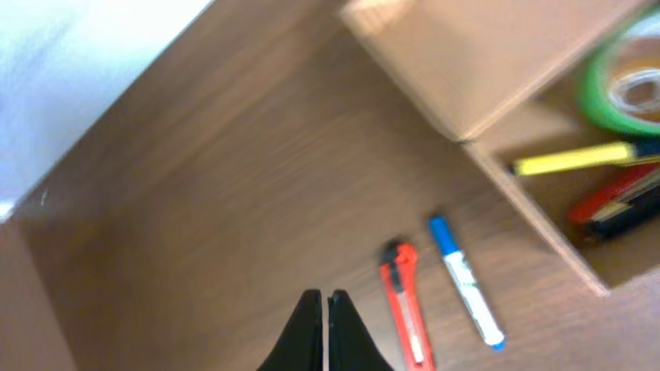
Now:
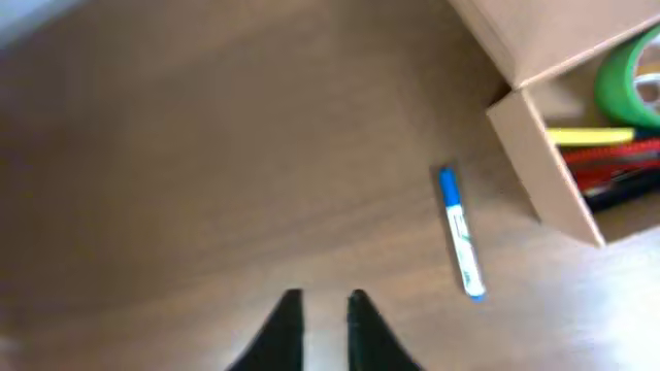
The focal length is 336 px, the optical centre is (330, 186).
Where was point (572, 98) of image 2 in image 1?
[555, 116]
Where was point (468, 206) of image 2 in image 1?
[468, 249]
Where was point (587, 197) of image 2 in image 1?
[596, 223]
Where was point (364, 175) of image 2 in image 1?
[358, 233]
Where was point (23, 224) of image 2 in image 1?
[94, 314]
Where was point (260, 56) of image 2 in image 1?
[245, 138]
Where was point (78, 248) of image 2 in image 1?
[136, 331]
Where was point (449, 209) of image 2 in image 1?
[446, 258]
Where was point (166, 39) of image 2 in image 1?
[170, 140]
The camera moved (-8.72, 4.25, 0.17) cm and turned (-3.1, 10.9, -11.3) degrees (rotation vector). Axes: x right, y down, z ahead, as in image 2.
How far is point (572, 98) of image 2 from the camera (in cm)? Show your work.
Same point in image 1: (555, 116)
Lens distortion: small
Corrected for the turn = (555, 116) rotated by (3.1, -10.9, 11.3) degrees = (484, 141)
Shift in x = 484 - 572 = -88 px
Pixels from centre = 484 - 330 = 154 px
Depth = (focal length * move right - pixels from centre * move ahead) / shift = (336 * (-8.72) - 154 * 0.17) / (-88) = (-2929.92 - 26.18) / (-88) = -2956.1 / (-88) = 33.6 cm
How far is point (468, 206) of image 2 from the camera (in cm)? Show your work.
Same point in image 1: (468, 249)
Lens distortion: small
Corrected for the turn = (468, 249) rotated by (3.1, -10.9, 11.3) degrees = (385, 246)
Shift in x = 385 - 468 = -83 px
Pixels from centre = 385 - 330 = 55 px
Depth = (focal length * move right - pixels from centre * move ahead) / shift = (336 * (-8.72) - 55 * 0.17) / (-83) = (-2929.92 - 9.35) / (-83) = -2939.27 / (-83) = 35.4 cm
